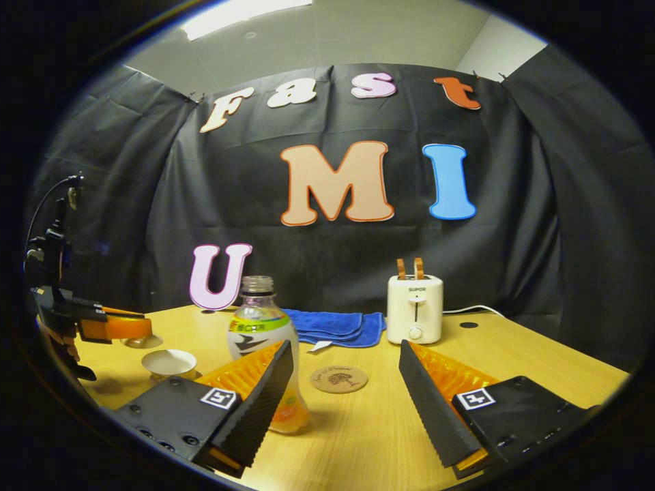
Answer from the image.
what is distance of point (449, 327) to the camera 51.5 cm
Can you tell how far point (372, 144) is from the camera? 67.8 cm
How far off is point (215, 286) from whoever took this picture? 84.9 cm
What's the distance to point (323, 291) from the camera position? 76.8 cm
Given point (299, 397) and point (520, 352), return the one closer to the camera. point (299, 397)
